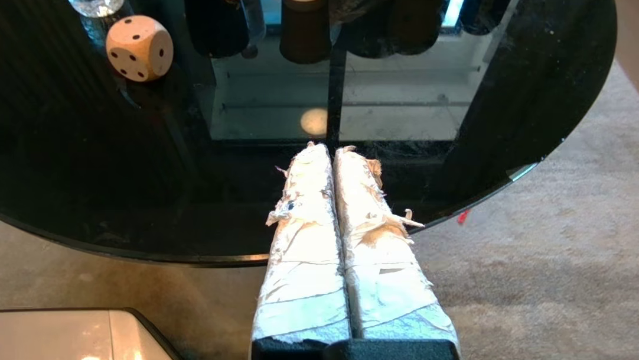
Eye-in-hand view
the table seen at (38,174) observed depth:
33.1 centimetres.
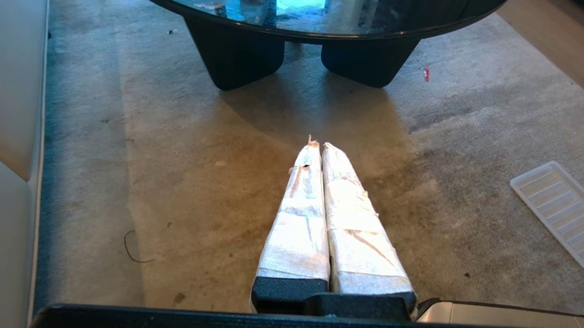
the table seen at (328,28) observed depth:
44.5 centimetres.
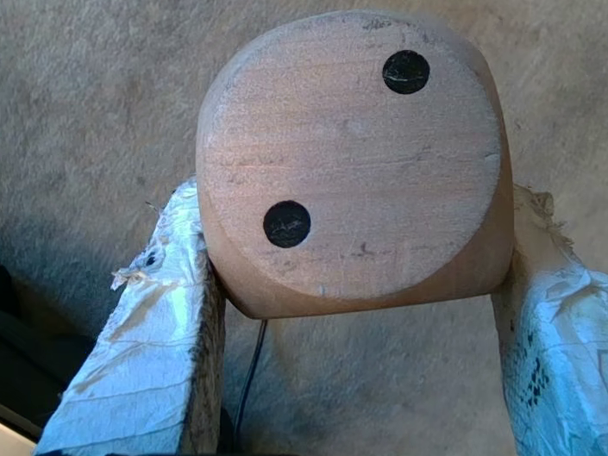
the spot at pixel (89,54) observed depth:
48.2 centimetres.
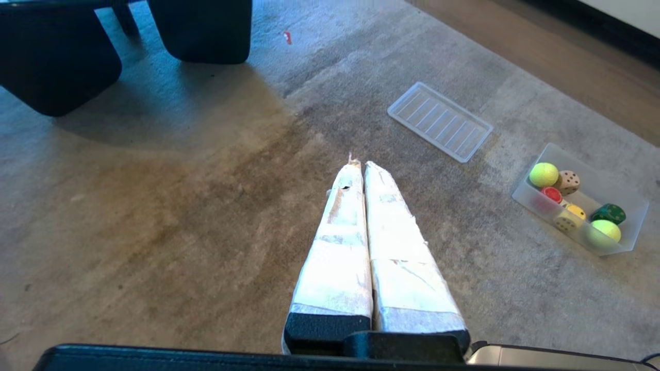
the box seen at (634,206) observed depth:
82.3 centimetres.
